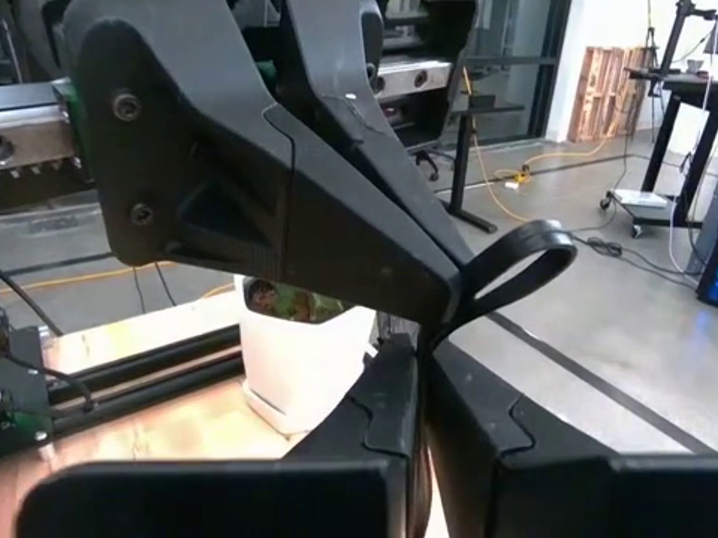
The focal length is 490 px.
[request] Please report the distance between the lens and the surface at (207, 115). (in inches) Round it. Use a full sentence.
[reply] Judging by eye, the surface at (207, 115) is 4 in from the camera.
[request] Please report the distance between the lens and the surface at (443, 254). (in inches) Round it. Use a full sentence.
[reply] Judging by eye, the surface at (443, 254) is 3 in from the camera.
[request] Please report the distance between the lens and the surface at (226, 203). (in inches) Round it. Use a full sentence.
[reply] Judging by eye, the surface at (226, 203) is 4 in from the camera.
